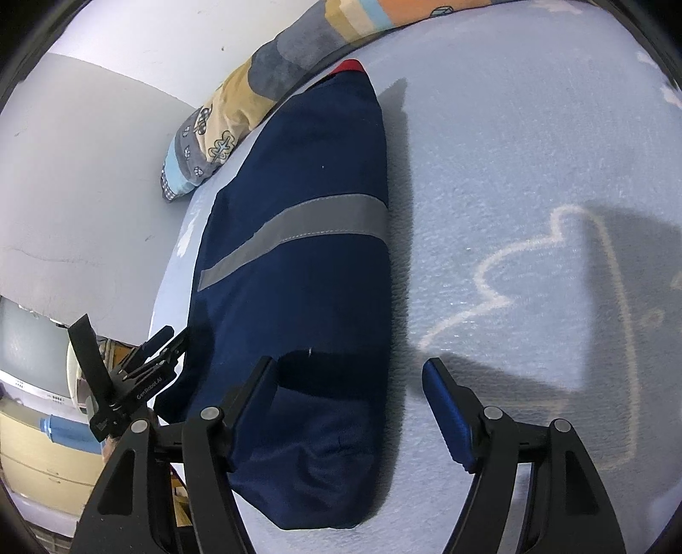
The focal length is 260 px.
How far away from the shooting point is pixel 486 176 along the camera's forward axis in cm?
11.5

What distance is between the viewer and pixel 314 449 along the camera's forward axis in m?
0.105

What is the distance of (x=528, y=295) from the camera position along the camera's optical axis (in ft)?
0.283

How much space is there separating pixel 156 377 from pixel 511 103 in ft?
1.161

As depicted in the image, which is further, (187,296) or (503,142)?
(187,296)

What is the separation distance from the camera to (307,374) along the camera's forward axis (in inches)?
4.52

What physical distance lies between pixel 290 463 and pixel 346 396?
4.7 cm

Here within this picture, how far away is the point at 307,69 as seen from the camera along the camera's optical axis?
39.2 centimetres

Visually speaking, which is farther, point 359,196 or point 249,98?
point 249,98

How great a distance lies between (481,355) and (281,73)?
58.5cm

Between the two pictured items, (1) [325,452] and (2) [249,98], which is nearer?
(1) [325,452]

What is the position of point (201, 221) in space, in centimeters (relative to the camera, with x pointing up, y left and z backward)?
(16.9, 35.2, -56.6)

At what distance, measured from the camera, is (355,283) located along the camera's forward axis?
0.120 meters

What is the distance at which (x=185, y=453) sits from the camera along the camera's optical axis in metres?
0.051

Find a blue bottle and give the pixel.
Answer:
(64,431)

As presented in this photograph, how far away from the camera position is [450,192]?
12.8 cm

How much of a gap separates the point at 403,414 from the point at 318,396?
0.131ft

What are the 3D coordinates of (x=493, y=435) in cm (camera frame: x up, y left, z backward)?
(-4.1, -4.2, -5.7)
